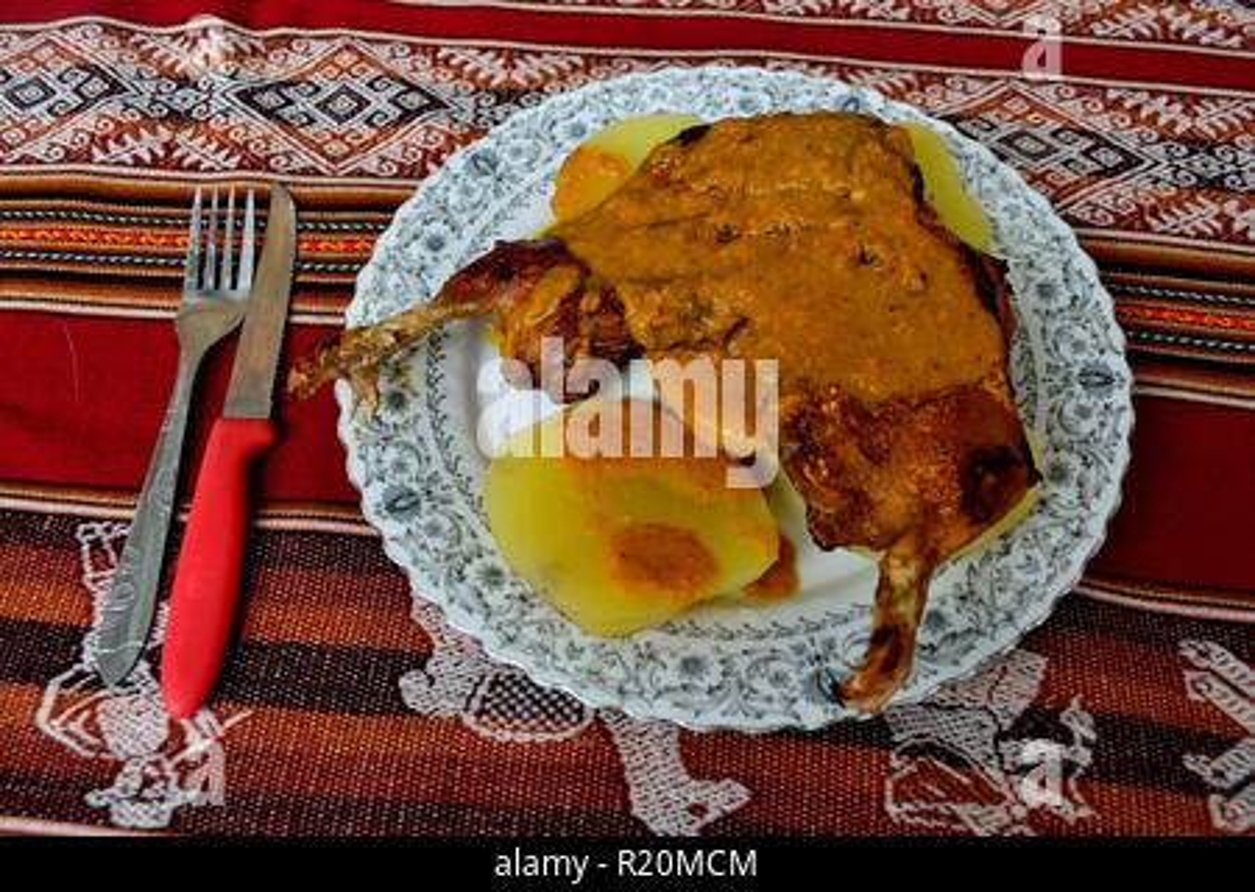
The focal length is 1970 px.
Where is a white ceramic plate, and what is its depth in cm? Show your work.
Position in the image: (835, 586)
Endpoints: (344, 386), (1114, 491)
Span in the image = √((1114 − 344)² + (491 − 386)²) = 777 px
Real span ≈ 26.4 cm
Depth = focal length × real span / span in the image = 1970 × 26.4 / 777 = 66.9 cm
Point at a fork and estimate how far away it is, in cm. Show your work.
Position in the image: (163, 472)
Endpoints: (112, 684), (230, 193)
Span in the image = √((230 − 112)² + (684 − 193)²) = 505 px
Real span ≈ 17.4 cm
Depth = focal length × real span / span in the image = 1970 × 17.4 / 505 = 67.9 cm
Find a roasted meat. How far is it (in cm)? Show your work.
Position in the image: (799, 305)
Endpoints: (503, 243), (1033, 466)
Span in the image = √((1033 − 503)² + (466 − 243)²) = 575 px
Real span ≈ 18.9 cm
Depth = focal length × real span / span in the image = 1970 × 18.9 / 575 = 64.8 cm
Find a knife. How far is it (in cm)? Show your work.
Position in the image: (230, 480)
Endpoints: (179, 714), (291, 196)
Span in the image = √((291 − 179)² + (714 − 196)²) = 530 px
Real span ≈ 18.1 cm
Depth = focal length × real span / span in the image = 1970 × 18.1 / 530 = 67.3 cm
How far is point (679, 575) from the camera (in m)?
0.628
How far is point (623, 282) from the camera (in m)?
0.655
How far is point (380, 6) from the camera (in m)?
0.863
